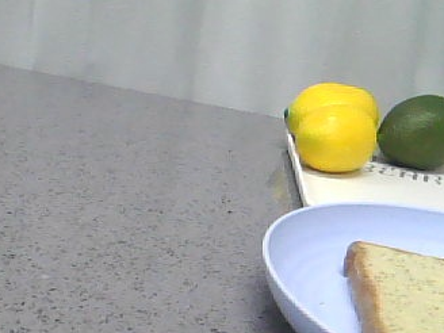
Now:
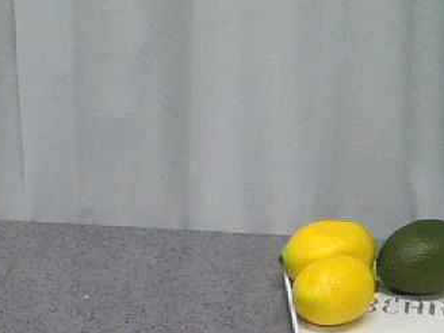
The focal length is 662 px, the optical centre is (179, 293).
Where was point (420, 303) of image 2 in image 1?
[415, 174]
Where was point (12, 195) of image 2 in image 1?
[18, 41]
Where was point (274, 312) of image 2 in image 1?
[273, 160]
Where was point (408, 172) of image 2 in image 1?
[414, 68]
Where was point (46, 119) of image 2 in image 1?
out of view
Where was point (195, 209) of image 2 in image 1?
[200, 81]
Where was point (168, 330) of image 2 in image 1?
[169, 155]
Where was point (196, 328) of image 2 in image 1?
[197, 158]
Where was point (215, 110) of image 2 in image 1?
out of view
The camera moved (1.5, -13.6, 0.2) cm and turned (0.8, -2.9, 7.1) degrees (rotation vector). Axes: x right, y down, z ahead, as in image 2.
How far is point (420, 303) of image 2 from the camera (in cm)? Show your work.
In image 1: (415, 174)
Lens distortion: small
Without the rotation = (415, 174) rotated by (-0.8, 2.9, -7.1) degrees = (436, 151)
Parallax in y = 151 - 303 = -152 px
Pixels from centre = 151 - 293 = -142 px
Depth = (focal length * move down - pixels from centre * move ahead) / parallax = (662 * (-13.6) - (-142) * 0.2) / (-152) = (-9003.2 - (-28.4)) / (-152) = -8974.8 / (-152) = 59.0 cm
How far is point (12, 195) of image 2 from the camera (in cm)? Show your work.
In image 1: (18, 41)
Lens distortion: small
Without the rotation = (18, 41) rotated by (-0.8, 2.9, -7.1) degrees = (25, 74)
Parallax in y = 74 - 195 = -121 px
Pixels from centre = 74 - 293 = -219 px
Depth = (focal length * move down - pixels from centre * move ahead) / parallax = (662 * (-13.6) - (-219) * 0.2) / (-121) = (-9003.2 - (-43.8)) / (-121) = -8959.4 / (-121) = 74.0 cm
